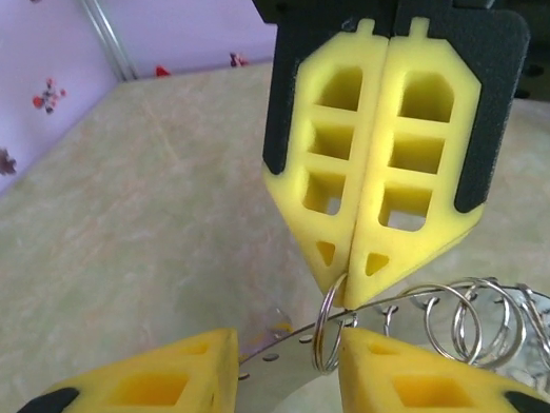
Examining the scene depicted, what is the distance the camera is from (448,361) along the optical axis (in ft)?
0.241

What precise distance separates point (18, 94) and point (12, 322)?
0.403 meters

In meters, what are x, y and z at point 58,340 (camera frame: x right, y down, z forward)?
(-0.191, 0.119, 0.371)

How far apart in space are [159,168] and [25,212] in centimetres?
18.6

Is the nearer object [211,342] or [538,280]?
[211,342]

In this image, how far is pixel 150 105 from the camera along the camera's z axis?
696 millimetres

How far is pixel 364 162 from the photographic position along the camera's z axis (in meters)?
0.091

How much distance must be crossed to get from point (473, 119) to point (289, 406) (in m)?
0.250

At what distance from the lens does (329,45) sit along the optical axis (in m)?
0.090

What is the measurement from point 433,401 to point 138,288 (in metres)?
0.359

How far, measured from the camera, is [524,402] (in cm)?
6.1

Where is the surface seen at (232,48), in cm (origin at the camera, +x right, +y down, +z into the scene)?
(-7.9, -29.4, 76.3)

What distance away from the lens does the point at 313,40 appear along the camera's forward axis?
0.091 m

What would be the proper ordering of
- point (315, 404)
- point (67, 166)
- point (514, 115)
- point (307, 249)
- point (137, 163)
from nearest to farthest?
point (307, 249) → point (315, 404) → point (514, 115) → point (137, 163) → point (67, 166)

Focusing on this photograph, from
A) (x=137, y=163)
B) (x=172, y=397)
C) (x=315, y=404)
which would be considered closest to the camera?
(x=172, y=397)

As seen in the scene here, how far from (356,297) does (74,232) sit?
46.4 cm

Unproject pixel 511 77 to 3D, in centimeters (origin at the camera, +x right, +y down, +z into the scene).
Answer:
(4.6, -2.5, 7.7)

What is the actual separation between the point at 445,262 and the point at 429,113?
260 millimetres

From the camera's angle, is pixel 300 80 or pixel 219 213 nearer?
pixel 300 80

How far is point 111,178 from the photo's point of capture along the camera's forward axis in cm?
55.3

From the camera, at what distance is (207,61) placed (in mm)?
797

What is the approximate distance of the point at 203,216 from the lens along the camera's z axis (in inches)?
17.55

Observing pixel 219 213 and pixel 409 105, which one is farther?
pixel 219 213
